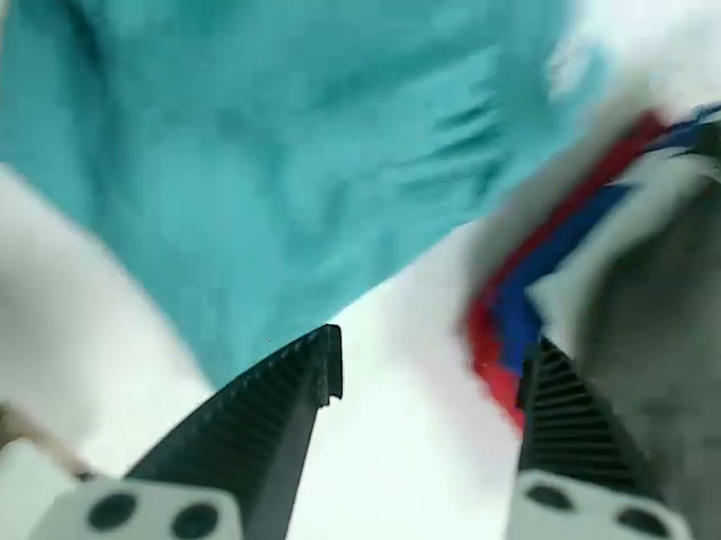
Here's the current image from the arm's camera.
Query: In this picture, how far from the camera is the spot at pixel <265, 186>? Answer in cm.
Result: about 19.8 centimeters
Query: Distance, the spot at pixel <265, 186> to the spot at pixel <385, 317>? Answer in cm.
Result: about 7.6 centimeters
Query: Which one's nearer, the spot at pixel <389, 518> or the spot at pixel <24, 330>?
Result: the spot at pixel <24, 330>
Query: How far is the spot at pixel <429, 227> from me, looking through this camera? Answer in cm.
Result: about 21.9 centimeters
Query: Distance of the spot at pixel <385, 317> from the lens? Answer in cm.
Result: about 22.3 centimeters
Query: Give the depth of the spot at pixel <487, 86> relative to the camera. Answer in cm.
Result: about 21.0 centimeters
Query: Distance of the spot at pixel <595, 98> from the lens? Answer in cm.
Result: about 22.3 centimeters
